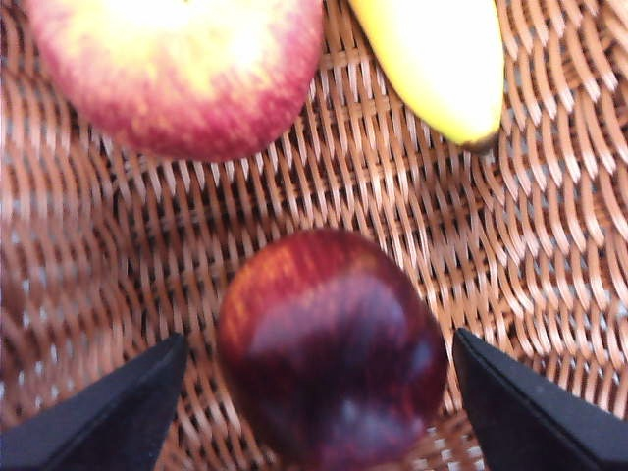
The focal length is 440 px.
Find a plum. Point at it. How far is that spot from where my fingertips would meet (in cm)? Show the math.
Where the fingertips would meet: pixel (325, 343), depth ≈ 12.3 cm
Plum: pixel (328, 342), depth ≈ 10.0 cm
Ahead = object depth − fingertip depth = 10.0 − 12.3 = -2.3 cm
Right of the fingertips ≈ 0.1 cm
Down from the fingertips ≈ -0.6 cm
Distance = √(ahead² + right² + down²) = √((-2.3)² + 0.1² + (-0.6)²) = 2.4 cm
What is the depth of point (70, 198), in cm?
14.0
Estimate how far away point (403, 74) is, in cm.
13.5
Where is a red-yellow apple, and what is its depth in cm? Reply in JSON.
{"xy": [177, 69], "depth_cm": 9.4}
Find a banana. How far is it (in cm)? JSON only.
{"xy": [432, 59], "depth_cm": 13.0}
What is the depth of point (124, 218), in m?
0.154
